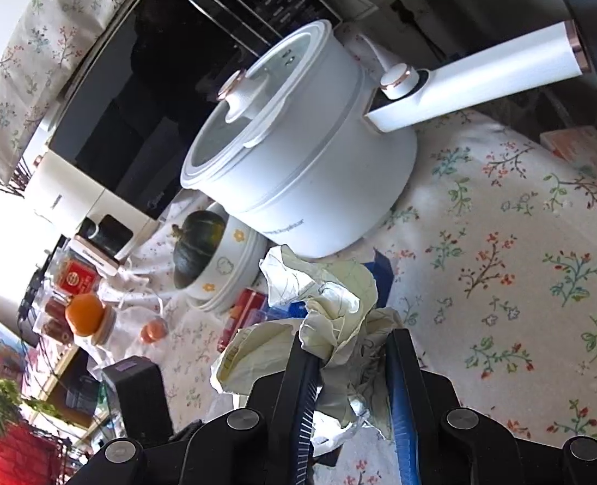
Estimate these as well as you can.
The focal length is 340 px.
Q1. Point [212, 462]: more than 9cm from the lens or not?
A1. no

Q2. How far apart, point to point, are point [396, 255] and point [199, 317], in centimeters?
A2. 38.5cm

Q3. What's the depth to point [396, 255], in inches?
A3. 15.1in

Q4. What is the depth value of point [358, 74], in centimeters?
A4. 37.1cm

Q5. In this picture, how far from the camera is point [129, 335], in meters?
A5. 0.738m

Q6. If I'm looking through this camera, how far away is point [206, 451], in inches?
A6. 2.5in

